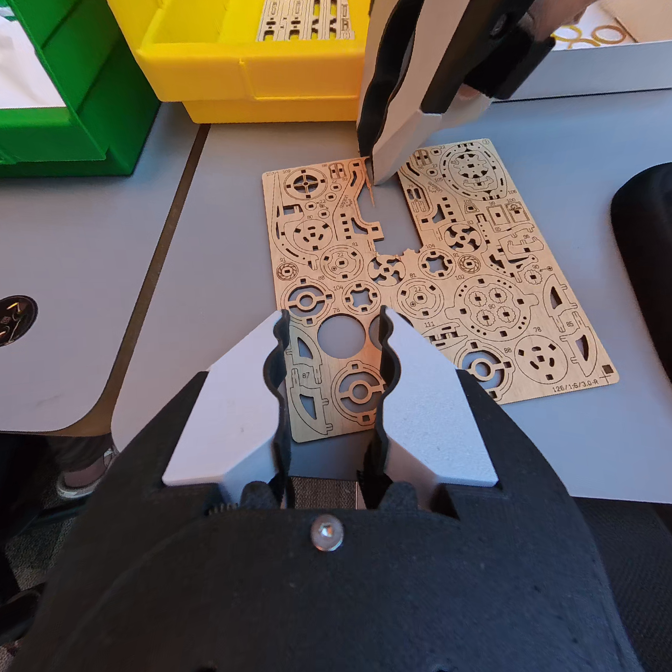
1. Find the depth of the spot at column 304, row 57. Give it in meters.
0.170 meters
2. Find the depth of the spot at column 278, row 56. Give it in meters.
0.170 meters
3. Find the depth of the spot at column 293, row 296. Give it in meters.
0.165 meters
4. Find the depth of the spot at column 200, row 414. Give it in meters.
0.078 meters
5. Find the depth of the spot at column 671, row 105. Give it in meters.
0.223 meters
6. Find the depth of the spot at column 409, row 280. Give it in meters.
0.165 meters
